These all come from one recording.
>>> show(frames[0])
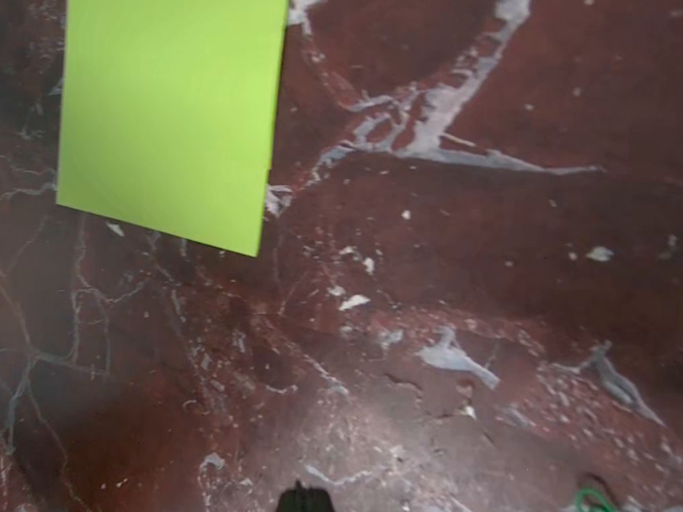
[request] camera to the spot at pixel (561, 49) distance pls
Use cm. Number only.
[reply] 13.6
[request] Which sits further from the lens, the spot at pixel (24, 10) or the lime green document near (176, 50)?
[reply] spot at pixel (24, 10)
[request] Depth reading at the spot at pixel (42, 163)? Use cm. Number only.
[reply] 26.0
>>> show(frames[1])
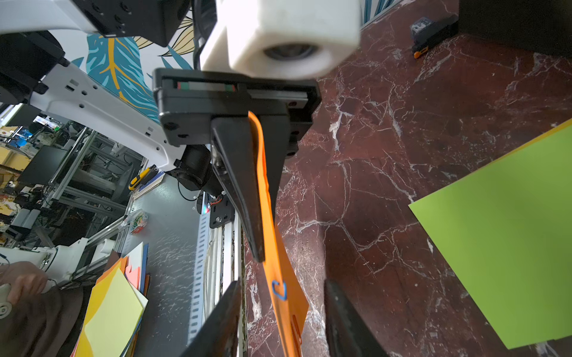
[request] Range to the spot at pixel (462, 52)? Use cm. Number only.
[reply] 32.8
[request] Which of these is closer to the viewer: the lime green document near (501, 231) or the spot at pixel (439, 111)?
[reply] lime green document near (501, 231)
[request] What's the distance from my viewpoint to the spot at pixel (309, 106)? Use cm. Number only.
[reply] 14.4
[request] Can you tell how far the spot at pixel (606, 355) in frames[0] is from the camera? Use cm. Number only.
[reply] 13.4
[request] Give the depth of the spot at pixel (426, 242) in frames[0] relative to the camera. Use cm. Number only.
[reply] 15.6
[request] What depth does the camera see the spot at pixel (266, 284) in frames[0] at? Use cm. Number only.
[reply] 18.7
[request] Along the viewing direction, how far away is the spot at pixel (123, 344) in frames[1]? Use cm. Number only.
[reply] 42.0
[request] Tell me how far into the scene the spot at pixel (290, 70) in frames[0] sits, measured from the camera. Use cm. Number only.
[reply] 17.7
